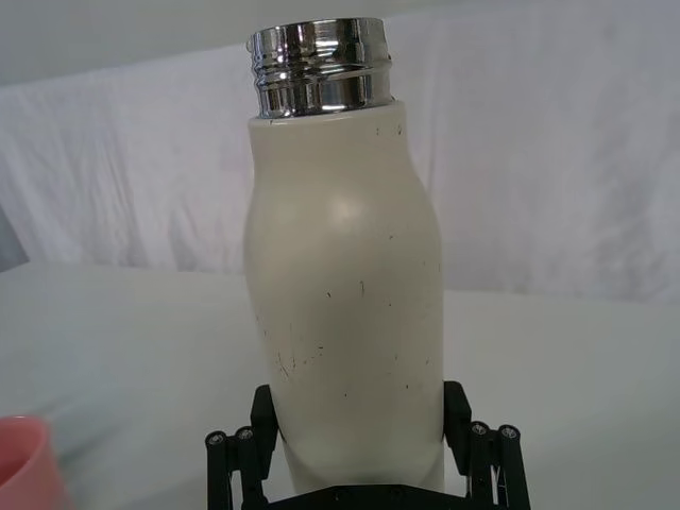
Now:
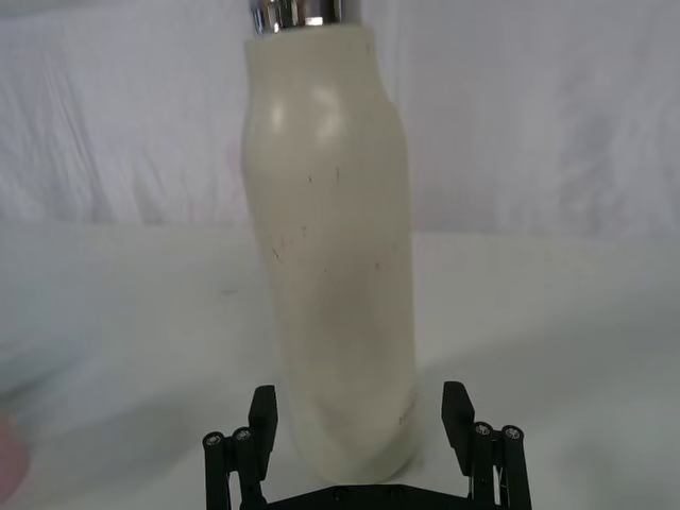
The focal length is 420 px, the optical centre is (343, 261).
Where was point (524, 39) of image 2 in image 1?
[560, 110]
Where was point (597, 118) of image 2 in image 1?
[634, 186]
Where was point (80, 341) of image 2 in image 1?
[124, 401]
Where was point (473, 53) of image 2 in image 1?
[509, 121]
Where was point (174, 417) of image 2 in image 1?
hidden
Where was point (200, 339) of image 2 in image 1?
[242, 405]
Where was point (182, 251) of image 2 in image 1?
[217, 302]
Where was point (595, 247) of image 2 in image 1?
[635, 315]
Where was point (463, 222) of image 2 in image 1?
[496, 281]
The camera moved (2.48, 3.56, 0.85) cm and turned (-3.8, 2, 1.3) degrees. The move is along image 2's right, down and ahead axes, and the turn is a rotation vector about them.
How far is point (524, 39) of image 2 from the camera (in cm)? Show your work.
In image 1: (560, 110)
Lens distortion: small
With the camera's turn undone = (560, 110) rotated by (3.8, -2, -1.3) degrees = (543, 76)
Shift in y = 76 - 39 = 37 px
Pixels from centre = 76 - 261 = -185 px
Depth = (focal length × move down - pixels from centre × move ahead) / shift = (420 × 3.56 - (-185) × 0.85) / 37 = (1495.2 - (-157.25)) / 37 = 1652.45 / 37 = 44.7 cm
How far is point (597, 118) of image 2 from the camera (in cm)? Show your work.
In image 1: (634, 186)
Lens distortion: small
With the camera's turn undone = (634, 186) rotated by (3.8, -2, -1.3) degrees = (615, 153)
Shift in y = 153 - 118 = 35 px
Pixels from centre = 153 - 261 = -108 px
Depth = (focal length × move down - pixels from centre × move ahead) / shift = (420 × 3.56 - (-108) × 0.85) / 35 = (1495.2 - (-91.8)) / 35 = 1587 / 35 = 45.3 cm
